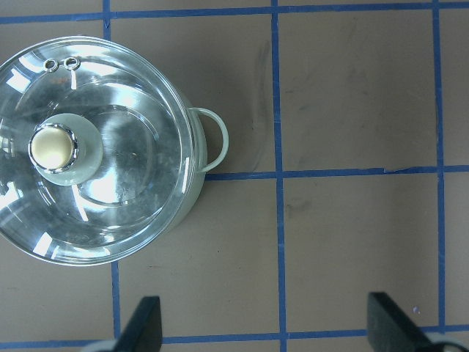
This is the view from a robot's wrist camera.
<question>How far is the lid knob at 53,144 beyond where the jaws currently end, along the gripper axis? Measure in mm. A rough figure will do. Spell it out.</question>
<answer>one hundred forty-six millimetres</answer>
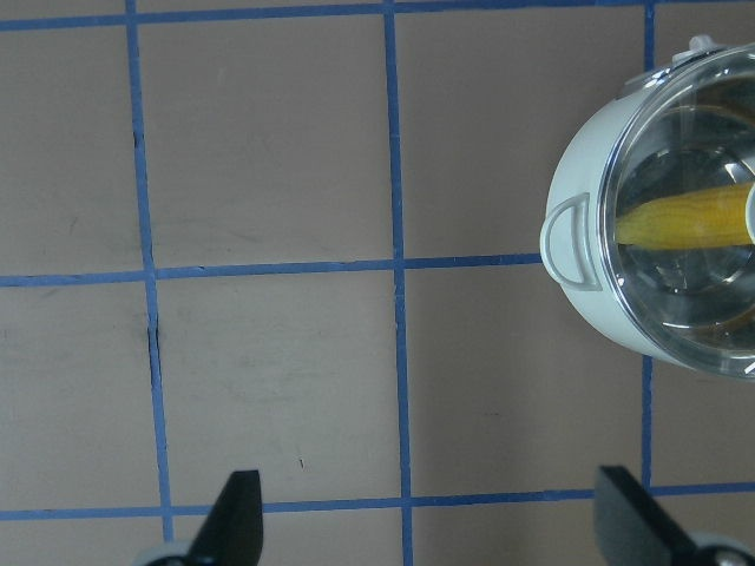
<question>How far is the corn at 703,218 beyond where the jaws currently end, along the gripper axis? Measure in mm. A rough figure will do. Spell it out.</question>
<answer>two hundred eighty-three millimetres</answer>
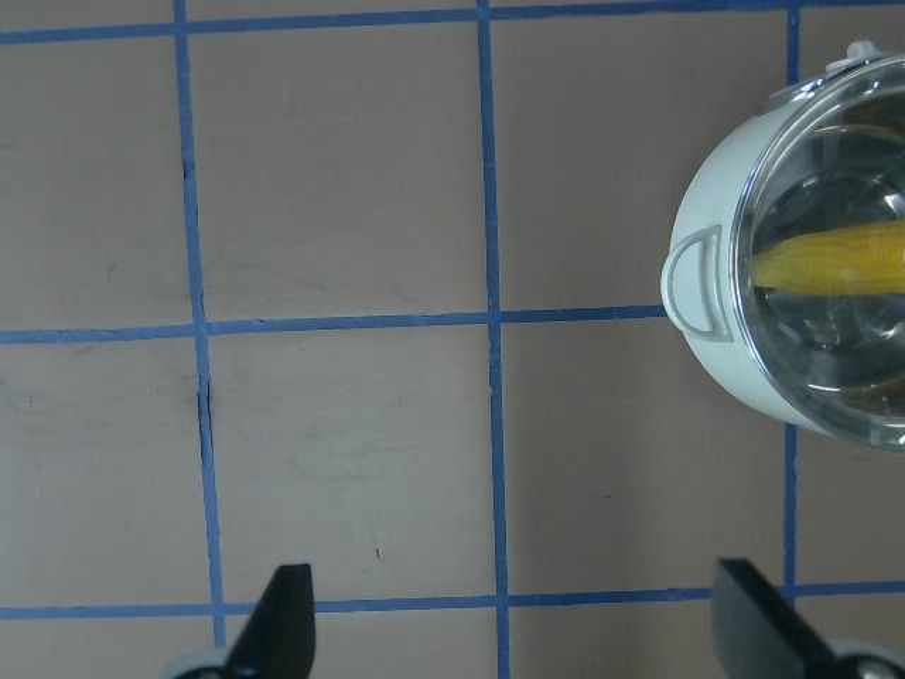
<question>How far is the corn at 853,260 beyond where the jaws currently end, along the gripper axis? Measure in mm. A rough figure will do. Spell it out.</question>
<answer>two hundred eighty-four millimetres</answer>
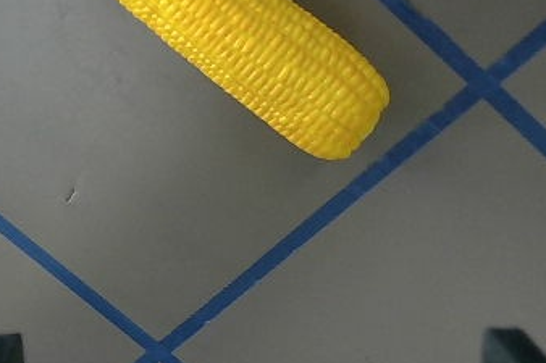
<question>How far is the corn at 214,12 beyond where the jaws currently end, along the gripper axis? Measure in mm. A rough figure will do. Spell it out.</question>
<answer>one hundred fifty-eight millimetres</answer>
